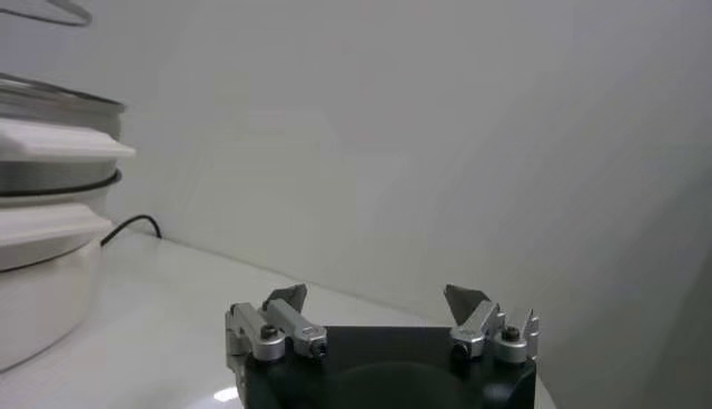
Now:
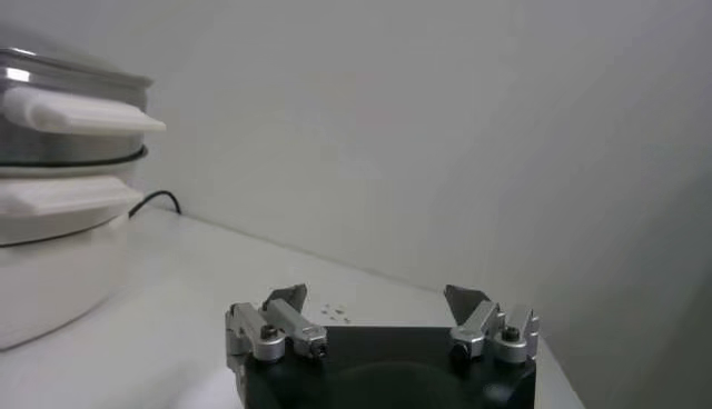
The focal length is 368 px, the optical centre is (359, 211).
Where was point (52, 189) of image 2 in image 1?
[14, 219]
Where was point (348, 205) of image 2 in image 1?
[330, 225]
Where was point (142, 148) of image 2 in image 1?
[116, 173]
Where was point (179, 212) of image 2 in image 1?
[160, 237]
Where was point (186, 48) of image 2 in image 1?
[165, 73]
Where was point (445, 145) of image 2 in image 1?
[424, 163]
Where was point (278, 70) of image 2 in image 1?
[258, 93]
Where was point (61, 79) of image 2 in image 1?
[25, 107]
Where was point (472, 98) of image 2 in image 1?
[449, 117]
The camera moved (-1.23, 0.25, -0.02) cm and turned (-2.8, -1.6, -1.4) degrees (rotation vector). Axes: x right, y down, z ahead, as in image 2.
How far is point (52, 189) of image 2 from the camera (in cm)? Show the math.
Match in image 1: (14, 219)
Lens distortion: small
Without the rotation = (14, 219) rotated by (2.8, 1.6, 1.4) degrees = (33, 193)
Shift in x = 33 - 52 = -19 px
Pixels from centre = 33 - 359 = -326 px
Depth = (focal length * move right - pixels from centre * move ahead) / shift = (368 * (-1.23) - (-326) * (-0.02)) / (-19) = (-452.64 - 6.52) / (-19) = -459.16 / (-19) = 24.2 cm
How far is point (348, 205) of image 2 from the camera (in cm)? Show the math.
Match in image 1: (330, 225)
Lens distortion: small
Without the rotation = (330, 225) rotated by (2.8, 1.6, 1.4) degrees = (340, 206)
Shift in x = 340 - 348 = -8 px, too small to triangulate
Estimated depth: about 59.9 cm
